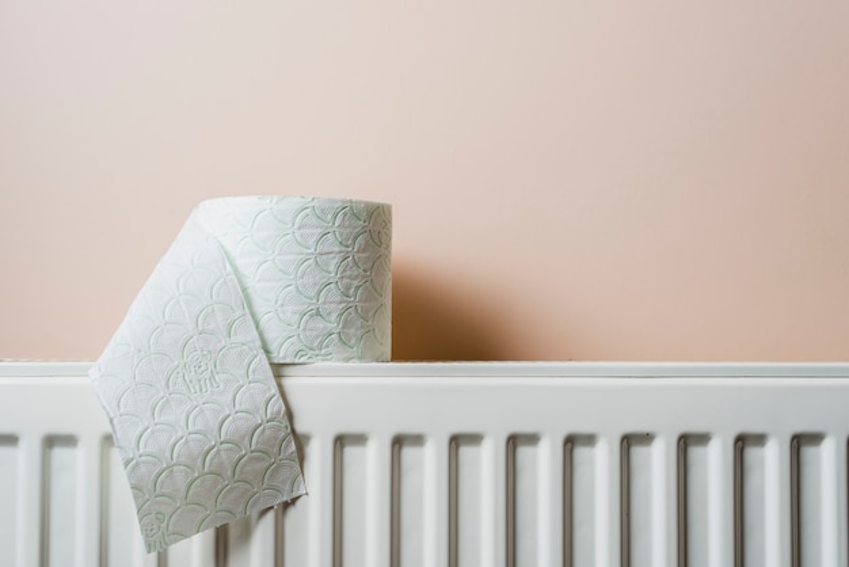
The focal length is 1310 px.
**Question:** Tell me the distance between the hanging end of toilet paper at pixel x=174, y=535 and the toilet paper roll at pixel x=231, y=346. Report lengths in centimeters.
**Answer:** About 11.4 cm.

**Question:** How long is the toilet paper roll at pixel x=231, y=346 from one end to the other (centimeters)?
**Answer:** I'd guess 22.0 cm.

